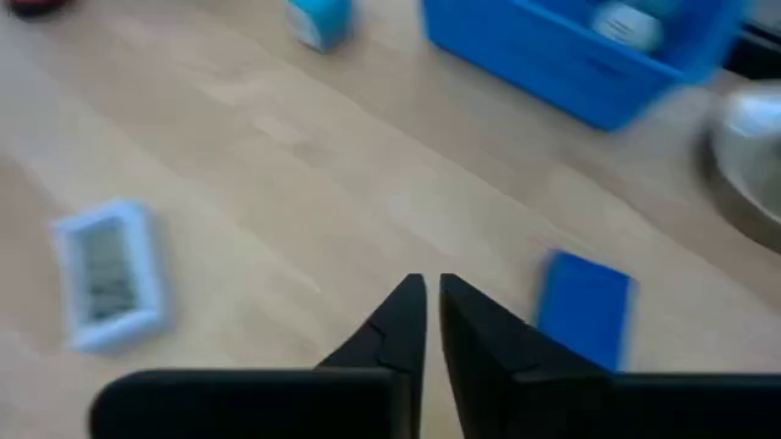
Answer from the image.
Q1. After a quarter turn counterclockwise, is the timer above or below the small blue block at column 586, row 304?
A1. Below.

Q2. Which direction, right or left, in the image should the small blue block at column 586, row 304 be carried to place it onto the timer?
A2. Left.

